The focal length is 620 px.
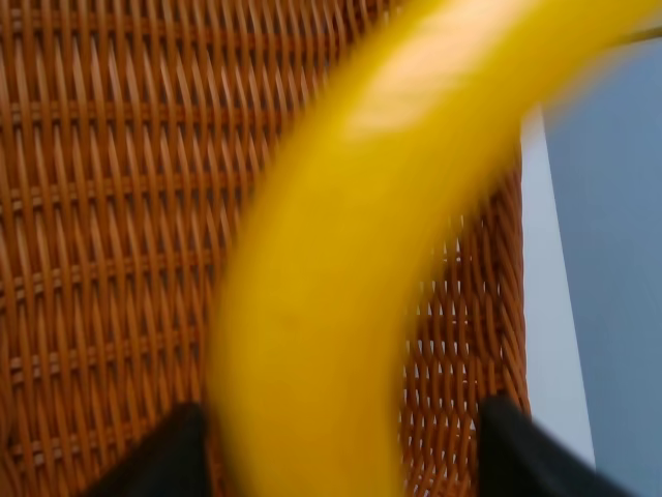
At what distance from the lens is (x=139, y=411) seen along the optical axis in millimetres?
205

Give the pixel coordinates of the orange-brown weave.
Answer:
(103, 208)

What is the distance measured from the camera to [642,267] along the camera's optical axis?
43.6 cm

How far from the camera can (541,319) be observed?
0.345 metres

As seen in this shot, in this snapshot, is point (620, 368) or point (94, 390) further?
point (620, 368)

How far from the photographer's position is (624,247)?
0.438 metres

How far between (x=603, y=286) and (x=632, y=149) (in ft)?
0.319

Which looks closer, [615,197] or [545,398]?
[545,398]

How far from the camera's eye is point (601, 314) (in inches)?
17.64

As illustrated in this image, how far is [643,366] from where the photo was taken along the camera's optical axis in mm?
449

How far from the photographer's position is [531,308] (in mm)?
340

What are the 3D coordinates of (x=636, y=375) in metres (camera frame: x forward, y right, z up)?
(0.452, 0.221, -0.088)

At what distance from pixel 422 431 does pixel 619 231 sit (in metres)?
0.252

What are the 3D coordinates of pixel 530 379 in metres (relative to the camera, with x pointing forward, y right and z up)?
(0.343, 0.110, -0.069)

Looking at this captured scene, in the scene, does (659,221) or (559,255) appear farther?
(659,221)

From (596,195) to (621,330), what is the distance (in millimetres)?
100

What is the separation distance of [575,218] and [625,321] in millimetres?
88

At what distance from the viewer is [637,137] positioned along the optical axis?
0.416m
